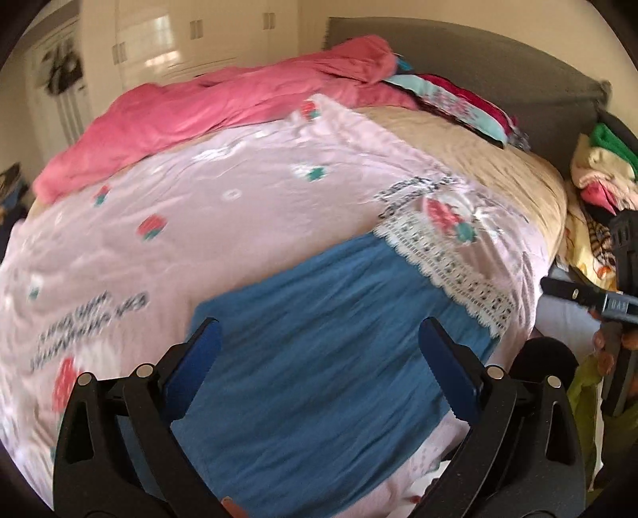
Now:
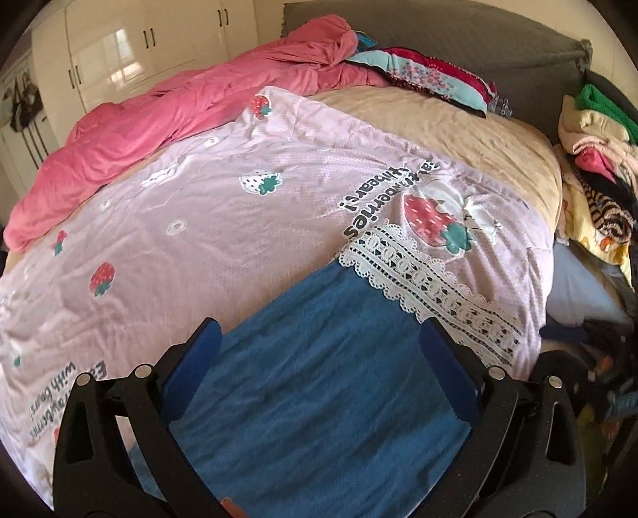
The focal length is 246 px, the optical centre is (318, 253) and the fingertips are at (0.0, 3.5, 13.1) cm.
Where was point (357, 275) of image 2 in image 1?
[387, 244]
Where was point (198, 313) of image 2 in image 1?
[252, 259]
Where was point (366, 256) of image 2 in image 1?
[395, 231]
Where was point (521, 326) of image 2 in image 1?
[514, 302]
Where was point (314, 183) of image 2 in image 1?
[354, 178]
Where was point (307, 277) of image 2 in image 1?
[350, 239]
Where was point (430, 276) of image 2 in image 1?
[443, 251]
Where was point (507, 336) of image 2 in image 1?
[501, 305]
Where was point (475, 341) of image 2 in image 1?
[476, 304]
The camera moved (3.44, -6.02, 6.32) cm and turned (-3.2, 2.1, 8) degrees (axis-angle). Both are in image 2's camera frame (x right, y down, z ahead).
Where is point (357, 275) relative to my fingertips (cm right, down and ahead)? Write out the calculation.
Same point in image 1: (387, 244)
Lens distortion: small
With the camera's turn undone = (387, 244) rotated by (3.2, -2.1, -8) degrees = (375, 222)
Disparity in y = 222 - 275 = -53 px
Pixels from centre = 222 - 253 = -31 px
Depth = (focal length * move down - pixels from centre * move ahead) / disparity = (246 * (-6.02) - (-31) * 6.32) / (-53) = (-1480.92 - (-195.92)) / (-53) = -1285 / (-53) = 24.2 cm
Right of the camera = (x - centre x) * depth / focal length = (357 - 318) * 24.2 / 246 = 3.8 cm
Down from the camera = (y - centre y) * depth / focal length = (275 - 253) * 24.2 / 246 = 2.2 cm
Offset = (right, down, depth) - fingertips = (3.8, 2.2, 24.2) - (0.0, 3.5, 13.1) = (3.8, -1.3, 11.1) cm
Between the fingers? no
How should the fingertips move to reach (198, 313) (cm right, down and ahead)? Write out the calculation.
Same point in image 1: (252, 259)
Lens distortion: too large to triangulate
Depth ≈ 23.1 cm
Right of the camera ≈ -12.6 cm
Down from the camera ≈ 6.4 cm
Offset = (right, down, depth) - fingertips = (-12.6, 6.4, 23.1) - (0.0, 3.5, 13.1) = (-12.6, 2.9, 10.0) cm
Between the fingers? no
